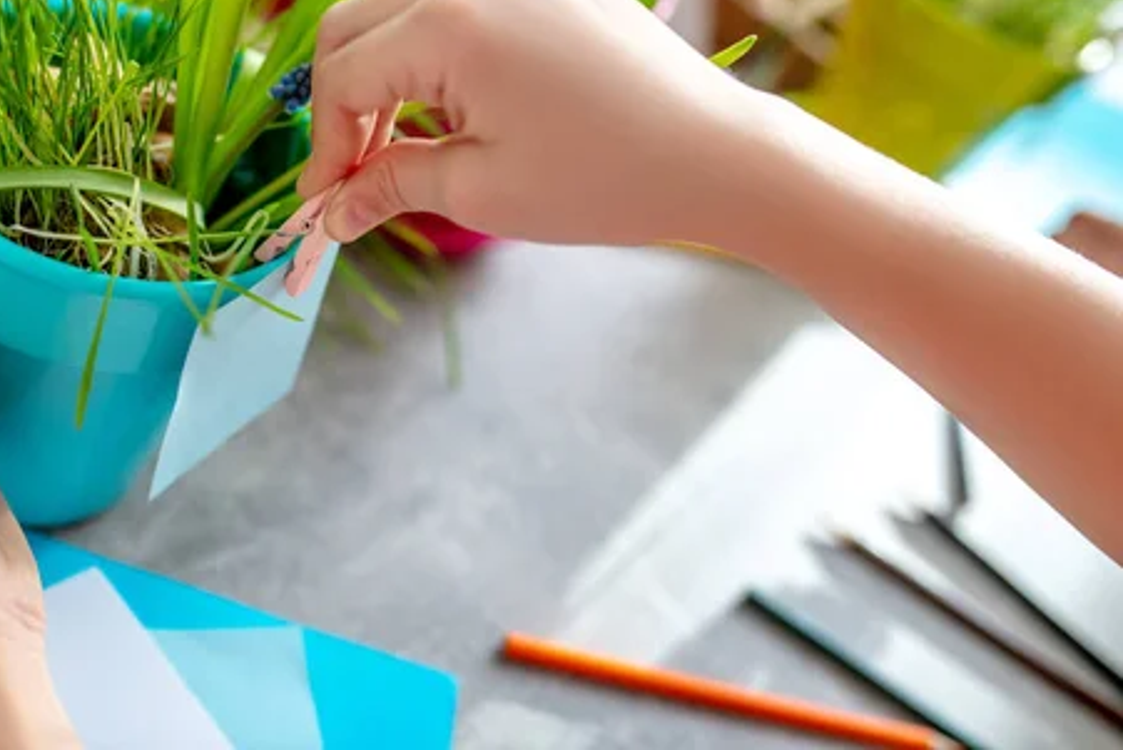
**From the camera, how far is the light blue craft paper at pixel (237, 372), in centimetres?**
64.6

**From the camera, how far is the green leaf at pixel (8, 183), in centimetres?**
60.6

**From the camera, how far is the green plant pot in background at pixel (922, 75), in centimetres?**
94.9

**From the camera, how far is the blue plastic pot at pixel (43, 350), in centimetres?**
61.9

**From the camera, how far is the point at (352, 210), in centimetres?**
61.0

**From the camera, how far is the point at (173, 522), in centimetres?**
74.3

